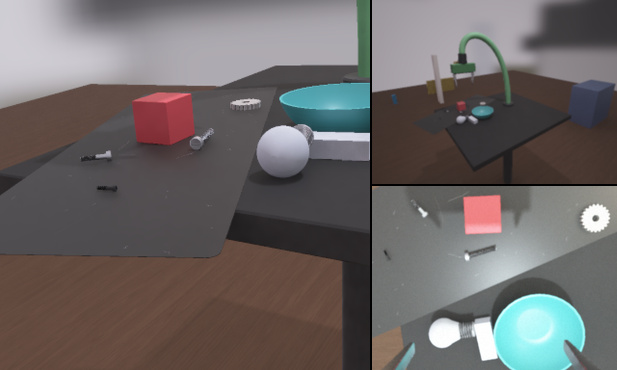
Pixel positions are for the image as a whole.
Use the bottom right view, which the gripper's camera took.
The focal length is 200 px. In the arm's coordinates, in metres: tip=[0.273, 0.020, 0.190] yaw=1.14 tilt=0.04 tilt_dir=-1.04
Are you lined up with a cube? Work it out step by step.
Cube: pixel (482, 214)
Going straight down, the gripper lands at: (491, 271)
Offset right in the image ~ -0.009 m
Offset up in the image ~ 0.099 m
Image right, in the arm's axes = (cos(yaw), sin(yaw)) = (cos(1.14), sin(1.14)) = (0.418, 0.909)
Image up, in the arm's axes = (-sin(yaw), cos(yaw)) = (-0.909, 0.418)
Move = offset right * image right + offset up * image up = -0.009 * (0.418, 0.909) + 0.099 * (-0.909, 0.418) = (-0.094, 0.033) m
Target = tip + move = (0.273, 0.020) + (-0.094, 0.033) = (0.179, 0.053) m
Length of the move = sqrt((-0.094)**2 + 0.033**2) = 0.100 m
Lined up (within 0.02 m)? 0.100 >= 0.02, so no
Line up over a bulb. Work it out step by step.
Bulb: pixel (450, 331)
Going straight down, the gripper lands at: (491, 271)
Offset right in the image ~ -0.071 m
Offset up in the image ~ -0.093 m
Image right, in the arm's axes = (cos(yaw), sin(yaw)) = (cos(1.14), sin(1.14)) = (0.418, 0.909)
Image up, in the arm's axes = (-sin(yaw), cos(yaw)) = (-0.909, 0.418)
Move = offset right * image right + offset up * image up = -0.071 * (0.418, 0.909) + (-0.093) * (-0.909, 0.418) = (0.055, -0.103) m
Target = tip + move = (0.273, 0.020) + (0.055, -0.103) = (0.328, -0.083) m
Length of the move = sqrt(0.055**2 + (-0.103)**2) = 0.117 m
Lined up before moving (within 0.02 m)? 0.117 >= 0.02, so no
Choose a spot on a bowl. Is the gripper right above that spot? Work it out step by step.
Bowl: pixel (537, 334)
Going straight down, the gripper lands at: (491, 271)
Offset right in the image ~ 0.083 m
Offset up in the image ~ -0.119 m
Image right, in the arm's axes = (cos(yaw), sin(yaw)) = (cos(1.14), sin(1.14)) = (0.418, 0.909)
Image up, in the arm's axes = (-sin(yaw), cos(yaw)) = (-0.909, 0.418)
Move = offset right * image right + offset up * image up = 0.083 * (0.418, 0.909) + (-0.119) * (-0.909, 0.418) = (0.143, 0.026) m
Target = tip + move = (0.273, 0.020) + (0.143, 0.026) = (0.416, 0.046) m
Length of the move = sqrt(0.143**2 + 0.026**2) = 0.145 m
Lined up (within 0.02 m)? 0.145 >= 0.02, so no
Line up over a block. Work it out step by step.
Block: pixel (485, 338)
Going straight down, the gripper lands at: (491, 271)
Offset right in the image ~ -0.012 m
Offset up in the image ~ -0.117 m
Image right, in the arm's axes = (cos(yaw), sin(yaw)) = (cos(1.14), sin(1.14)) = (0.418, 0.909)
Image up, in the arm's axes = (-sin(yaw), cos(yaw)) = (-0.909, 0.418)
Move = offset right * image right + offset up * image up = -0.012 * (0.418, 0.909) + (-0.117) * (-0.909, 0.418) = (0.101, -0.060) m
Target = tip + move = (0.273, 0.020) + (0.101, -0.060) = (0.374, -0.040) m
Length of the move = sqrt(0.101**2 + (-0.060)**2) = 0.117 m
Lined up before moving (within 0.02 m)? 0.117 >= 0.02, so no
